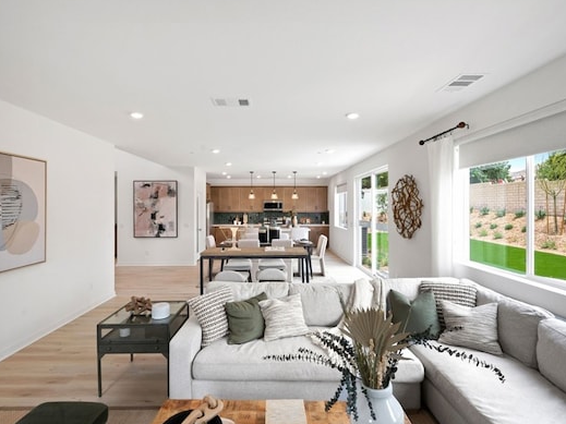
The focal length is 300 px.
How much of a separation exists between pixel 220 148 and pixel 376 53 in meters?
3.82

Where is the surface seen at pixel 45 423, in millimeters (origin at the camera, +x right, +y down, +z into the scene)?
(-1290, 1146, 1619)

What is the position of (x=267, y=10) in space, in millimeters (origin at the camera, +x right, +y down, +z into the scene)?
(-86, -1101, 1656)

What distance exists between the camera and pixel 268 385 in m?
2.21

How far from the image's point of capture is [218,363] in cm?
223

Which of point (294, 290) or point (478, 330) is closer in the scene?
point (478, 330)

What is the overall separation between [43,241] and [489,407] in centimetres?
446

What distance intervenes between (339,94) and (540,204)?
2.01 metres

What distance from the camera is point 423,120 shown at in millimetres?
3804

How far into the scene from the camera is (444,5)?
164 cm

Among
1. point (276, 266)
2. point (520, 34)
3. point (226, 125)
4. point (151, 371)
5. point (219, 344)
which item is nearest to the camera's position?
point (520, 34)

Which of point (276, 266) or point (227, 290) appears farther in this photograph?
point (276, 266)

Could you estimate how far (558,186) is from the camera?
2.54 m

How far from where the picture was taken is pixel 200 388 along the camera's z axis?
222 cm

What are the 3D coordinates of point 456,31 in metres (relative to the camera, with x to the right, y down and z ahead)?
(1.05, -1.10, 1.87)

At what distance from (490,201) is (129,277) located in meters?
6.73

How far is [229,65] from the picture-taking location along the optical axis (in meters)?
2.29

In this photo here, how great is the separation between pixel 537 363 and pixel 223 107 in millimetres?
3390

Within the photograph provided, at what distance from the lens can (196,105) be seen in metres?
3.15

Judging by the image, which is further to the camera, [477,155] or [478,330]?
[477,155]

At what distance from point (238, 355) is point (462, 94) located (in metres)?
3.09

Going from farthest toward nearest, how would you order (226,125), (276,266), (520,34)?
1. (276,266)
2. (226,125)
3. (520,34)

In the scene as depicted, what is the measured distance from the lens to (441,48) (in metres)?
2.08
